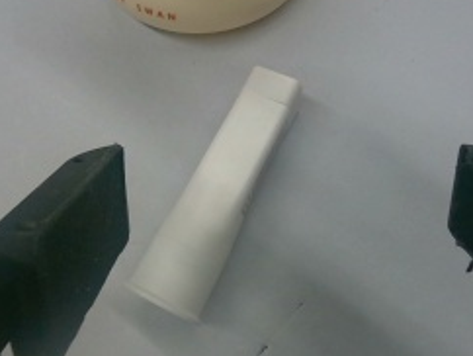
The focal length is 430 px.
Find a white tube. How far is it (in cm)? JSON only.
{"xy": [219, 192], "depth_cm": 13.4}
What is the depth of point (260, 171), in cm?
14.1
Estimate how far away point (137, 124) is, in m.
0.17
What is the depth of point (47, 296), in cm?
6.5
